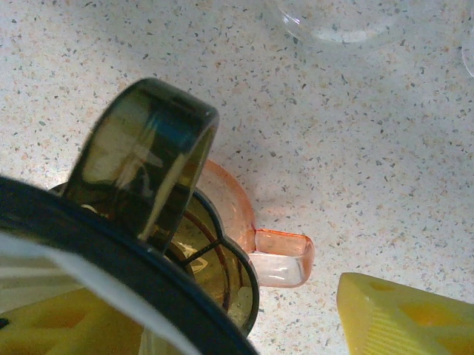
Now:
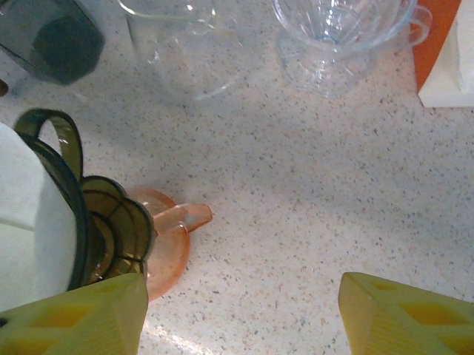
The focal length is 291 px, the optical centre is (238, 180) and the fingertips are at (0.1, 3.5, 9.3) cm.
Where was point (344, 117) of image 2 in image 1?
out of view
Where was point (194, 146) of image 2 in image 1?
[292, 111]
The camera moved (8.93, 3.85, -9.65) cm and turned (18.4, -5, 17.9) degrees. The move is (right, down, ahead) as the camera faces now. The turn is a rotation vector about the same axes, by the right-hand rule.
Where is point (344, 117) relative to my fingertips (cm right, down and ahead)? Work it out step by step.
Same point in image 1: out of view, so can't triangulate
Estimated depth ≈ 27.9 cm
Right of the camera = (x − centre x) × depth ÷ focal length = (344 − 238) × 27.9 ÷ 291 = 10.2 cm
Down from the camera = (y − centre y) × depth ÷ focal length = (117 − 180) × 27.9 ÷ 291 = -6.0 cm
From the fingertips = (right, down, depth) − fingertips = (10.2, -6.0, 27.9) − (0.1, 3.5, 9.3) = (10.1, -9.5, 18.6) cm
Between the fingers? no
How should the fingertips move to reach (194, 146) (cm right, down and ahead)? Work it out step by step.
Same point in image 1: (292, 111)
Lens distortion: small
Corrected for the turn = (292, 111) rotated by (-18.4, 5, -17.9) degrees = (307, 187)
Disparity in x = 307 − 194 = 113 px
Pixels from centre = 307 − 238 = 69 px
Depth = (focal length × move right − pixels from centre × move ahead) ÷ disparity = (291 × 8.93 − 69 × (-9.65)) ÷ 113 = (2598.63 − (-665.85)) ÷ 113 = 3264.48 ÷ 113 = 28.9 cm
Right of the camera = (x − centre x) × depth ÷ focal length = (194 − 238) × 28.9 ÷ 291 = -4.4 cm
Down from the camera = (y − centre y) × depth ÷ focal length = (146 − 180) × 28.9 ÷ 291 = -3.4 cm
From the fingertips = (right, down, depth) − fingertips = (-4.4, -3.4, 28.9) − (0.1, 3.5, 9.3) = (-4.5, -6.9, 19.6) cm
Between the fingers? no
